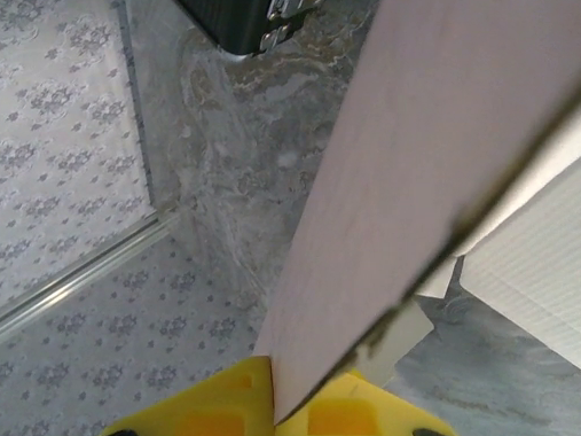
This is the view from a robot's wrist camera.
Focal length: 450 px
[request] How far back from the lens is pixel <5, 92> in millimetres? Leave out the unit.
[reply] 468
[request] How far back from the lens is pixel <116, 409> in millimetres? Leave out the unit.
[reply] 704
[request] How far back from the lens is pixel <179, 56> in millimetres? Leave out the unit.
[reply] 437
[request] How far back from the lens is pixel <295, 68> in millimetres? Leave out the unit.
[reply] 322
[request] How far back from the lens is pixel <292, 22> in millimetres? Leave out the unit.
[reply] 264
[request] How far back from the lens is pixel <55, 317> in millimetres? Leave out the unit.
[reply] 760
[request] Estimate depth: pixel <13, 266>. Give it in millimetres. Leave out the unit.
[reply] 675
